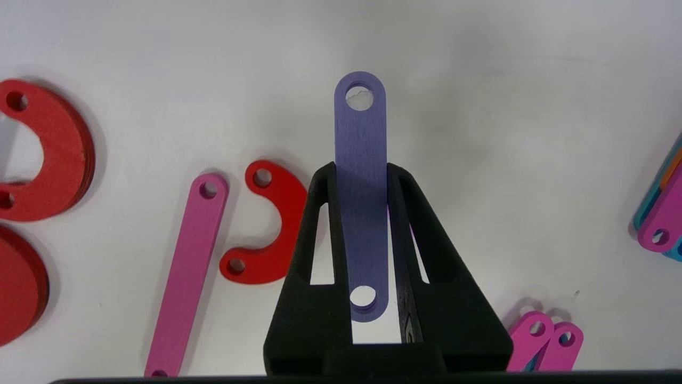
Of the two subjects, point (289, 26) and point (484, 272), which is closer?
point (289, 26)

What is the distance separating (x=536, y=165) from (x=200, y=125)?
0.604 feet

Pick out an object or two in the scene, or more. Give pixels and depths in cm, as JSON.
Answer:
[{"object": "short purple bar", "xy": [360, 182], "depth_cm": 12.6}]

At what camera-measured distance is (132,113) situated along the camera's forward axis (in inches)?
6.96

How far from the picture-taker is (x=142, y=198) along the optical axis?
0.184m

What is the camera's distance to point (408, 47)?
0.584 feet

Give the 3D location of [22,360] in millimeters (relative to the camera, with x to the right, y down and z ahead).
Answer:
(-179, 97, 195)

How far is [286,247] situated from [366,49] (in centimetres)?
11.2

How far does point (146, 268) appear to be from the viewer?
0.189m

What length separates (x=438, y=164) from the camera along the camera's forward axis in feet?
0.617

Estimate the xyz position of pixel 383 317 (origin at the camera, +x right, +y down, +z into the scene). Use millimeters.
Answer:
(27, 75, 200)

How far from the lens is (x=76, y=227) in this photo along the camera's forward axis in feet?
0.605

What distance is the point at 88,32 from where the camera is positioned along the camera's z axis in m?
0.170

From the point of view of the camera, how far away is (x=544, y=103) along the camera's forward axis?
18.6cm

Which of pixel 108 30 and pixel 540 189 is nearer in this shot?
pixel 108 30

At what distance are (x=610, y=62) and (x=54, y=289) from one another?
32.9cm

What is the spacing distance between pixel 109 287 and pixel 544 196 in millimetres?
250
